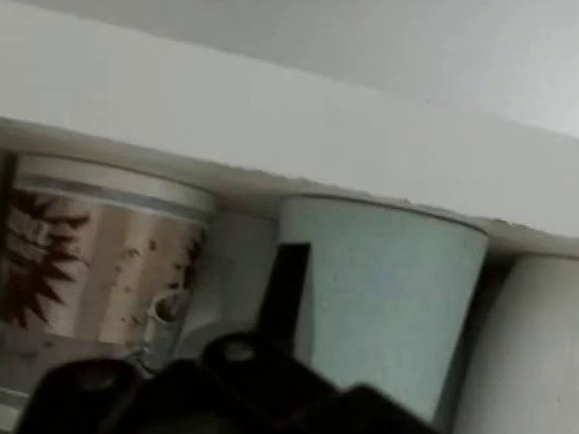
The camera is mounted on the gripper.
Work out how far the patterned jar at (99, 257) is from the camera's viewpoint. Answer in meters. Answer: 0.333 meters
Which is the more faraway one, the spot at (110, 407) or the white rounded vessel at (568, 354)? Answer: the white rounded vessel at (568, 354)
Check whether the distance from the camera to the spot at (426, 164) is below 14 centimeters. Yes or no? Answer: no
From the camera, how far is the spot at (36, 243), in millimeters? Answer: 337 millimeters
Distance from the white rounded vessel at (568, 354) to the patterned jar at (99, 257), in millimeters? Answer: 197 millimeters
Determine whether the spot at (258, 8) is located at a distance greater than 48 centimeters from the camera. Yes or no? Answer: yes
